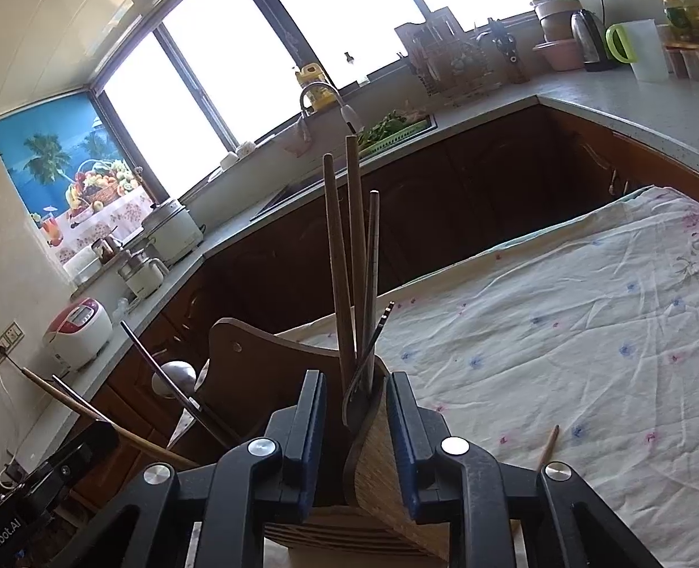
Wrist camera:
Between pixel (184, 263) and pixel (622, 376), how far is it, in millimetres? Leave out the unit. 1627
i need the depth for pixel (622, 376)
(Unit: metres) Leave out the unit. 0.198
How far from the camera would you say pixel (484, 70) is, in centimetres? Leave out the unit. 113.2
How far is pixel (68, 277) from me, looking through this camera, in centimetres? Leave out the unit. 127.8
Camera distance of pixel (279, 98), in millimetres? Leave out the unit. 1704
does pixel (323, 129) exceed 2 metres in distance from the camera no
